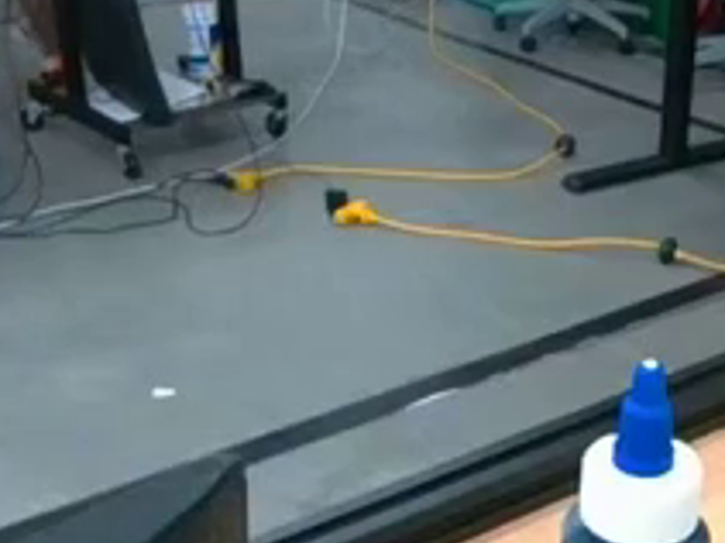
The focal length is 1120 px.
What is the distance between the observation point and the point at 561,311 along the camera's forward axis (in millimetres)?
2275

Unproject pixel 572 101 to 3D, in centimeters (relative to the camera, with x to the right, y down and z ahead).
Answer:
(68.9, -55.2, 358.7)

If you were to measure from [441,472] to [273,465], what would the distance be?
1.480 meters

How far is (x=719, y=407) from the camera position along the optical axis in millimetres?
424

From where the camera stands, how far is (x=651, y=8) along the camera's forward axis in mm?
3751

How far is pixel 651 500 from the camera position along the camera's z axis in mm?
234

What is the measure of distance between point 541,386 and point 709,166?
1.319m

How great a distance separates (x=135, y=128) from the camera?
3214mm

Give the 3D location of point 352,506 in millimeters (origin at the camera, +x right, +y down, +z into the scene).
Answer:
(-2, 78, 368)

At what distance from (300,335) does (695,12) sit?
1.490 metres

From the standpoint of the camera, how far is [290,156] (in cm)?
316.2

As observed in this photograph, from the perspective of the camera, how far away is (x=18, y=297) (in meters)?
2.434

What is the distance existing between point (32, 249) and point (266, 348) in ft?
2.467

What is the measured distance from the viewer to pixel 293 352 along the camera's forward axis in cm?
216.7

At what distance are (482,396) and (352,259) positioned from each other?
0.651 meters

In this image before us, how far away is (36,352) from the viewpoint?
221.3 centimetres

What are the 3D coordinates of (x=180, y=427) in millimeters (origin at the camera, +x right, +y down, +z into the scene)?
(-300, 267, 1944)

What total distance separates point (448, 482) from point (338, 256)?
2188mm
